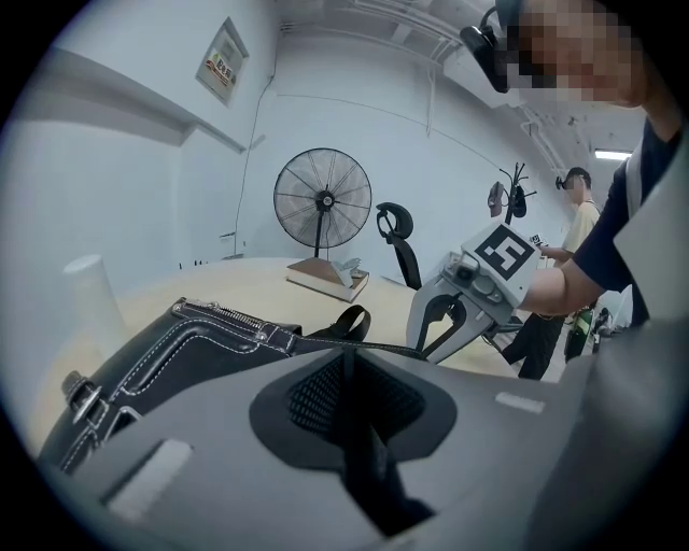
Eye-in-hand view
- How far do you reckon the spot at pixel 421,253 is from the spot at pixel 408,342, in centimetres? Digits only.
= 181
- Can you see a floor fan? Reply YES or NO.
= YES
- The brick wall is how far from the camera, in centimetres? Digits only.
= can't see any brick wall
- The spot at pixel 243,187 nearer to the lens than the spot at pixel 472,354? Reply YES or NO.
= NO
